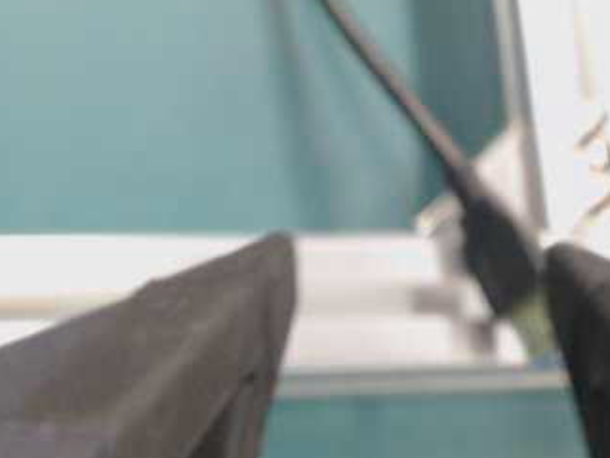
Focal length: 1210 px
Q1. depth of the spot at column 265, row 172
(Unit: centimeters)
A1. Roughly 30.2 centimeters.

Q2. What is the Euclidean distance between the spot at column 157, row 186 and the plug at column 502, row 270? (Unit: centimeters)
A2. Around 9.0 centimeters, point to point.

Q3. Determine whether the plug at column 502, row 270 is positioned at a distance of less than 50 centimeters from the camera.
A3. Yes.

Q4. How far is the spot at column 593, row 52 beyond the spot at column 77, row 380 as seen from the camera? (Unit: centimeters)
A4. Just about 19.2 centimeters.

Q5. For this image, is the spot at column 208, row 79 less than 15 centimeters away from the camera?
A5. No.

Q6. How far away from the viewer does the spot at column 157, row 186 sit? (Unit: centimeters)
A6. Close to 29.8 centimeters.

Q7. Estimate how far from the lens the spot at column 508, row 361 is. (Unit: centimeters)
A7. It's roughly 26.9 centimeters from the lens.

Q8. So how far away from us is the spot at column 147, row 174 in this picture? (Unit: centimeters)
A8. Looks like 29.9 centimeters.

